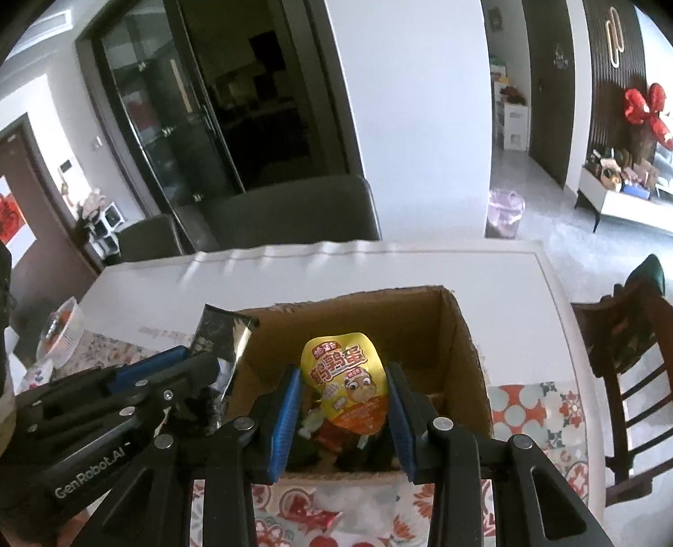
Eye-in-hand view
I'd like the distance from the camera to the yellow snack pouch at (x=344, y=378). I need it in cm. 10.2
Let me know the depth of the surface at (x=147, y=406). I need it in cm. 7.4
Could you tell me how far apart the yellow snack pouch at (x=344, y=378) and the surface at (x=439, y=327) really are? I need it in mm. 186
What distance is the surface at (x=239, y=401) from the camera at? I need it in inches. 10.7
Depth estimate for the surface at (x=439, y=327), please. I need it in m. 0.258
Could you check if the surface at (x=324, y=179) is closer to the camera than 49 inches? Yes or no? yes
